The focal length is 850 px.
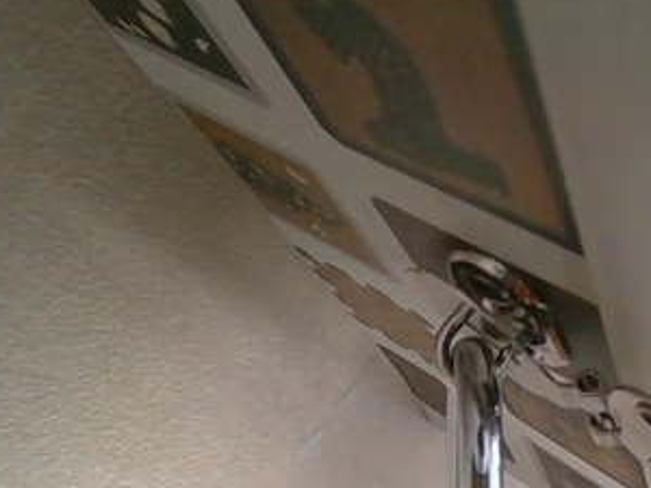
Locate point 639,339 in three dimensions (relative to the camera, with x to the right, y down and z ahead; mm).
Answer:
(28, 8, 71)

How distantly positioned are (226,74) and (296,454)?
92 millimetres

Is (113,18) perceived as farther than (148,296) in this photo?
No

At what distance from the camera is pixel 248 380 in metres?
0.145

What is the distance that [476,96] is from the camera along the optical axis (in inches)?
2.44

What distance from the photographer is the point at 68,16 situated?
9.8 cm

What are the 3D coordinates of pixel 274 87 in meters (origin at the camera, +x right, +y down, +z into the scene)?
(-0.005, -0.015, 0.087)

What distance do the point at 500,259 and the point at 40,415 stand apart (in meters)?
0.069

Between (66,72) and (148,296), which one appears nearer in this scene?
(66,72)

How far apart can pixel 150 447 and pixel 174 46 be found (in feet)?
0.215

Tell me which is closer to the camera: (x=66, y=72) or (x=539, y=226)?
(x=539, y=226)

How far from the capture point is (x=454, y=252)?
0.087m

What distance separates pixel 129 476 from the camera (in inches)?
5.26

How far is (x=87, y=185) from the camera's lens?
10.8 cm

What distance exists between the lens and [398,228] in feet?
0.310

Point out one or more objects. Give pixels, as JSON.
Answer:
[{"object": "small metal ring", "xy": [493, 300]}]

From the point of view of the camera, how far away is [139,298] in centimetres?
12.1

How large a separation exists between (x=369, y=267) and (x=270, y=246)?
0.077 ft
